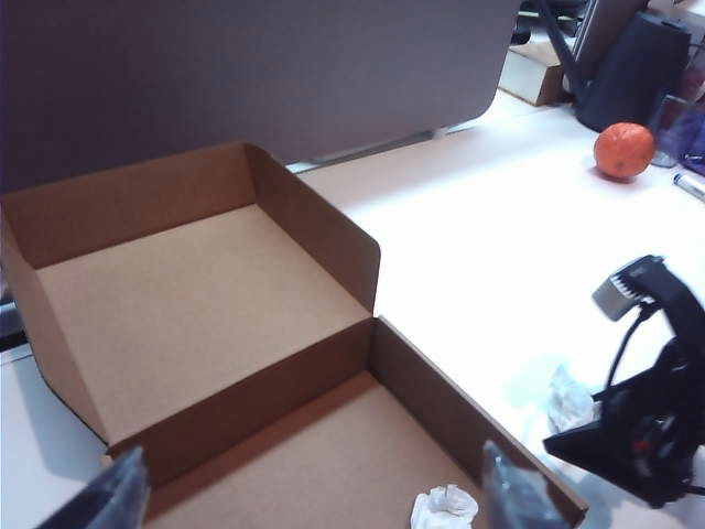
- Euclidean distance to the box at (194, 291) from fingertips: 31.0 cm
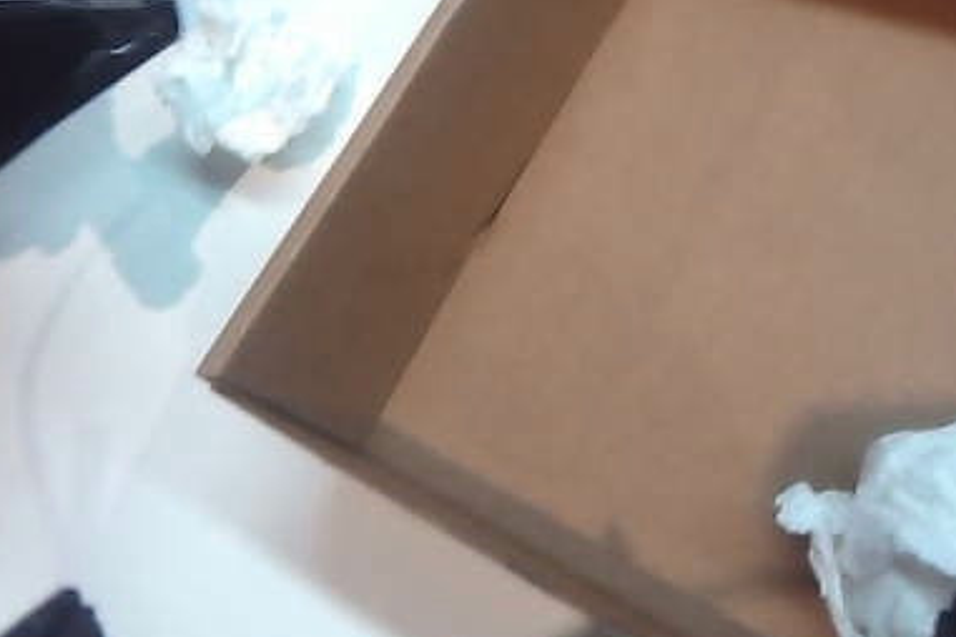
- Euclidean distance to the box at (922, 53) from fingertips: 22.4 cm
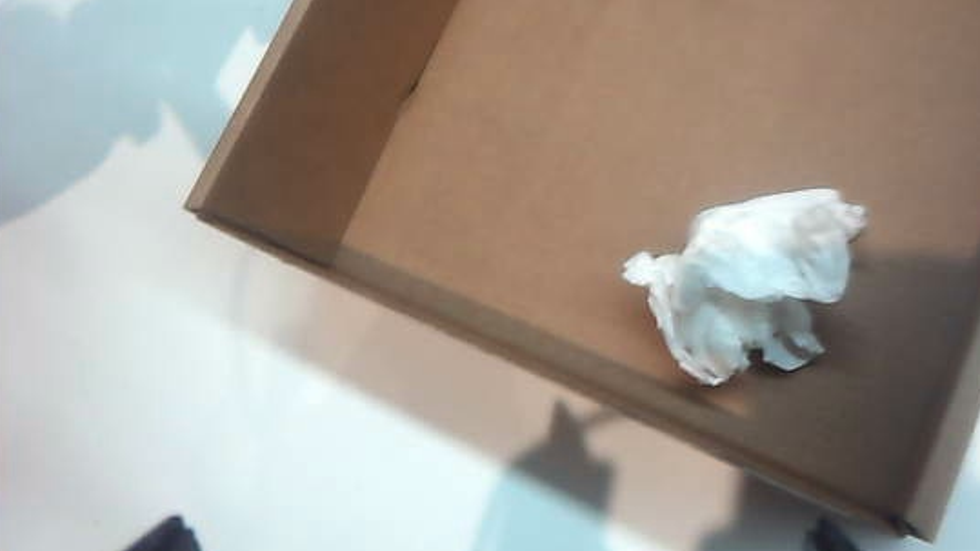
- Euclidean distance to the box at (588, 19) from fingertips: 21.2 cm
